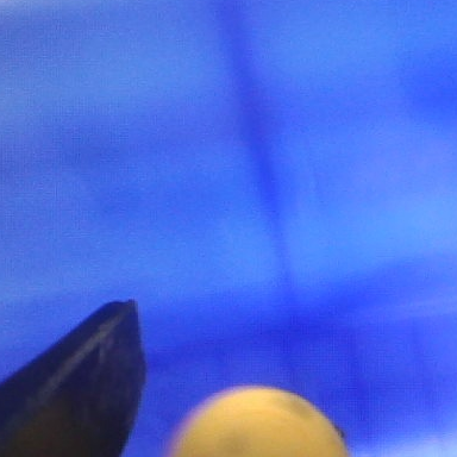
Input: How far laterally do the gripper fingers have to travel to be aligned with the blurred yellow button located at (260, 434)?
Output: left by 12 millimeters
